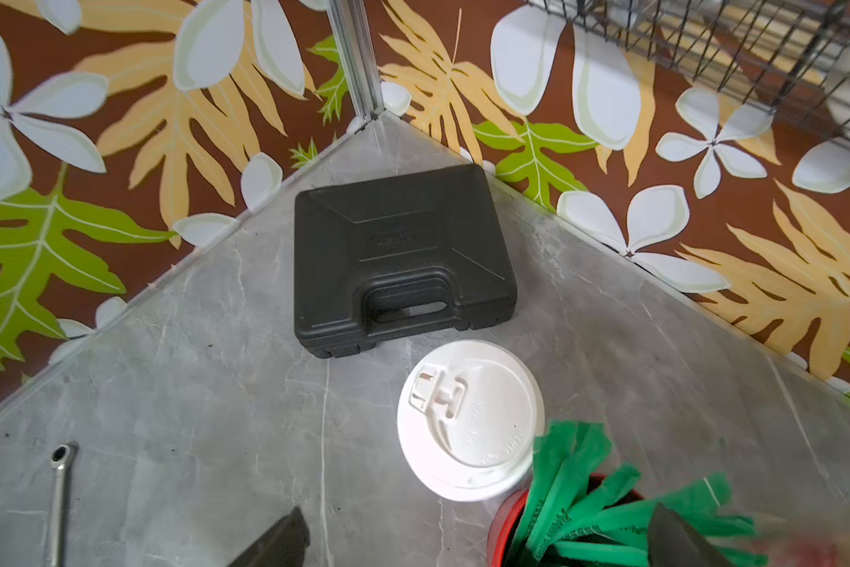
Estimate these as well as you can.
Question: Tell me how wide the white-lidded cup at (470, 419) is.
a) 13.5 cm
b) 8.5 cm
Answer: b

